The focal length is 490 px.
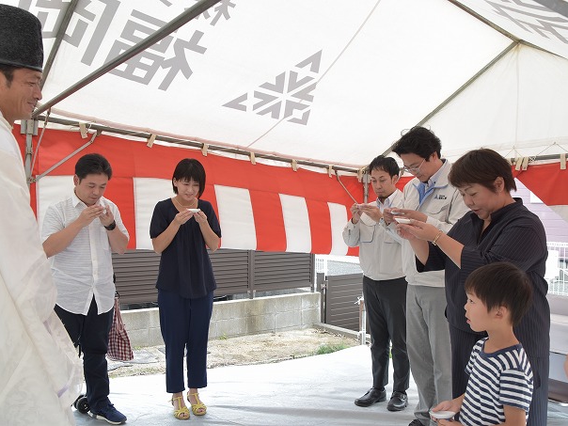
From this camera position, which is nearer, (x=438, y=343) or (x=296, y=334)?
(x=438, y=343)

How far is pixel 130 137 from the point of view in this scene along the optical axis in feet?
9.86

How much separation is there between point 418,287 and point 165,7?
1.84m

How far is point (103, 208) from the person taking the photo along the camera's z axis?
7.64 feet

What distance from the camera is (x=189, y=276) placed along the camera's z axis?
2.70 metres

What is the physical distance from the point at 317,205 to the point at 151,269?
12.3 feet

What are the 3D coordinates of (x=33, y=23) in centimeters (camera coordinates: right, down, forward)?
(-57, -43, 110)

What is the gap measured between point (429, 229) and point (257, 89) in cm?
161

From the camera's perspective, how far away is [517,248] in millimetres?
1581

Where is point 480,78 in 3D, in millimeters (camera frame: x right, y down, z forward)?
(1380, -947, 3451)

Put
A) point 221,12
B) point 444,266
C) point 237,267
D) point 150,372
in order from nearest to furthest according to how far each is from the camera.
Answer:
point 444,266, point 221,12, point 150,372, point 237,267

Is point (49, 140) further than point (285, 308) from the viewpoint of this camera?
No

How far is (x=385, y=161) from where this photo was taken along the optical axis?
3.11 m

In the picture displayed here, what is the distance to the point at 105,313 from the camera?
2.58 meters

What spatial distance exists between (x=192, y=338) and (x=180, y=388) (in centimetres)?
29

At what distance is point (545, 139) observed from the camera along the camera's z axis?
131 inches

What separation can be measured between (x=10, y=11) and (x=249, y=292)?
22.5ft

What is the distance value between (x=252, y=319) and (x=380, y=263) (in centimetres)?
488

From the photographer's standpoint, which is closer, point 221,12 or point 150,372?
point 221,12

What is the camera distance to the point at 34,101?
1139 millimetres

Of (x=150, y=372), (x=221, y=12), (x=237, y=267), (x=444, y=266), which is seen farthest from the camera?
(x=237, y=267)

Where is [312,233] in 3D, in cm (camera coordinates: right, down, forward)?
(23, 16, 384)

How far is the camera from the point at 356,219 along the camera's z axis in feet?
10.3
